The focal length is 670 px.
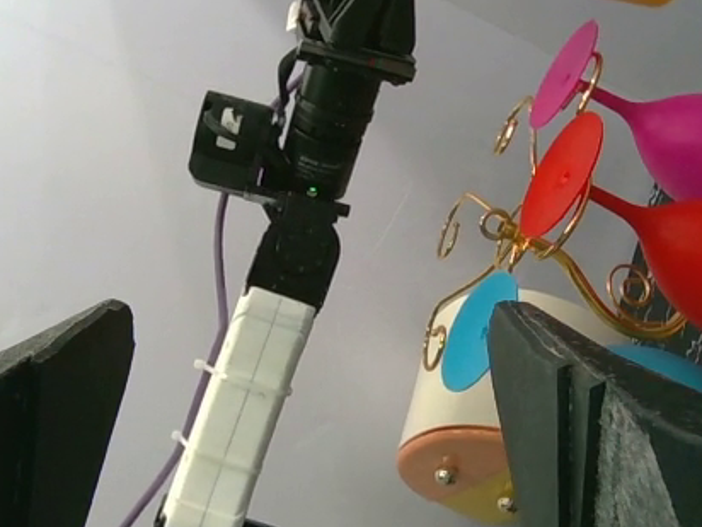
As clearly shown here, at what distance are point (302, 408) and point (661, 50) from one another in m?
0.657

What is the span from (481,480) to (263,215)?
1.331ft

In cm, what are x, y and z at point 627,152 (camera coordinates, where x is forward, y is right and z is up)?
(96.8, 40.2, 16.1)

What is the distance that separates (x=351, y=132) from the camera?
1.549 feet

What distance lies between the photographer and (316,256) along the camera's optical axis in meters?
0.473

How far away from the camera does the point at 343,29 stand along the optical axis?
0.412 meters

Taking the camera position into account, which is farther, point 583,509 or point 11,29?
point 11,29

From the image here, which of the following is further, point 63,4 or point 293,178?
point 63,4

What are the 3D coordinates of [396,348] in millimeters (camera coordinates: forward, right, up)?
(863, 58, -108)

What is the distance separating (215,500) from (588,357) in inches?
16.02

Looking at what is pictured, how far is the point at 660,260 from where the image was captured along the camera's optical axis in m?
0.366

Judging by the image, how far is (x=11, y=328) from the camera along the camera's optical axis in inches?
30.39

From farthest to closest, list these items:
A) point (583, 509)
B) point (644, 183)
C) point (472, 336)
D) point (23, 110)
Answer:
point (644, 183) → point (23, 110) → point (472, 336) → point (583, 509)

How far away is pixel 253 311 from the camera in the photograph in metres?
0.468

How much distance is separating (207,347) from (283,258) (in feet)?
1.265

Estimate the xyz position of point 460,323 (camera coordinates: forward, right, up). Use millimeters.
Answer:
(413, 67, -36)

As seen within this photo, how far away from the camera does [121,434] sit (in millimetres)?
785

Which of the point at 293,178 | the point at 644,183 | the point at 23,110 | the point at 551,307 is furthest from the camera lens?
the point at 644,183

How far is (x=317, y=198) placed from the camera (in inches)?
19.40

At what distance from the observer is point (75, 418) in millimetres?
115

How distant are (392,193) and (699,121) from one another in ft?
1.631

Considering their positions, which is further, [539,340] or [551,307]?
[551,307]

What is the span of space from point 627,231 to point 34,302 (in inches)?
30.93
